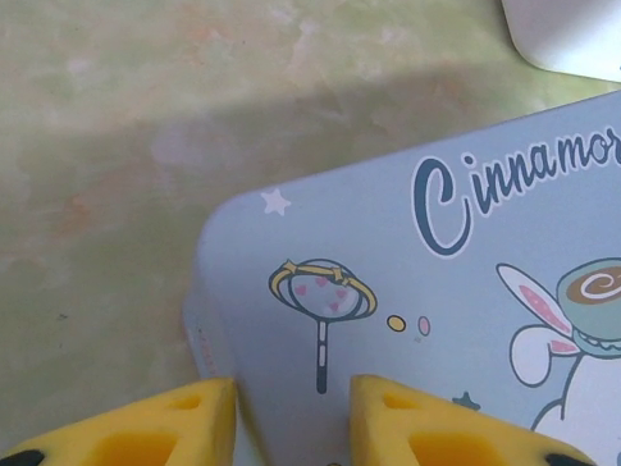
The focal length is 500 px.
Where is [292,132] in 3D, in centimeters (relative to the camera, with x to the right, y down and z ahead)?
(-0.7, -4.0, 19.9)

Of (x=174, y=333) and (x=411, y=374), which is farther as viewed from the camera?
(x=174, y=333)

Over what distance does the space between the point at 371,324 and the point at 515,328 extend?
1.34 inches

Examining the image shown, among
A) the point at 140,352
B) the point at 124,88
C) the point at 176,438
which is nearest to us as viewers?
the point at 176,438

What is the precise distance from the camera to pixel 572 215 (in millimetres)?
127

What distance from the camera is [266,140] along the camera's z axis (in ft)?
0.639

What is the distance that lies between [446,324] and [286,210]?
0.040m

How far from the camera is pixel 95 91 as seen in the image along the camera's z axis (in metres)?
0.178

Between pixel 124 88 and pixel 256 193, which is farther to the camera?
pixel 124 88

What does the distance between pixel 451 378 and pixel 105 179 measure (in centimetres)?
12.8

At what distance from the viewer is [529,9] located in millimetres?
239

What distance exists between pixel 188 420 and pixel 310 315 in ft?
0.107

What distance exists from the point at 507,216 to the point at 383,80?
0.401 ft

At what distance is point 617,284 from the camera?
125 mm

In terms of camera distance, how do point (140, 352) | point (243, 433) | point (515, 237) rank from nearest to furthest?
1. point (243, 433)
2. point (515, 237)
3. point (140, 352)

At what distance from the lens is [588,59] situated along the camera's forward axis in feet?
0.793

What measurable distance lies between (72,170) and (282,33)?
0.347 ft

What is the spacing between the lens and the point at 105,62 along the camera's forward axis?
183 mm

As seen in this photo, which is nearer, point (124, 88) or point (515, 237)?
point (515, 237)

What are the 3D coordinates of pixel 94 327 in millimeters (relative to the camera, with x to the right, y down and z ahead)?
(-67, 29, 154)

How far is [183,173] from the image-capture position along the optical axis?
0.180 meters

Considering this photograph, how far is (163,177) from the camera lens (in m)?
0.176

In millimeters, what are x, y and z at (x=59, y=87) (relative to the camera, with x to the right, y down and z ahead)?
(-90, -52, 174)
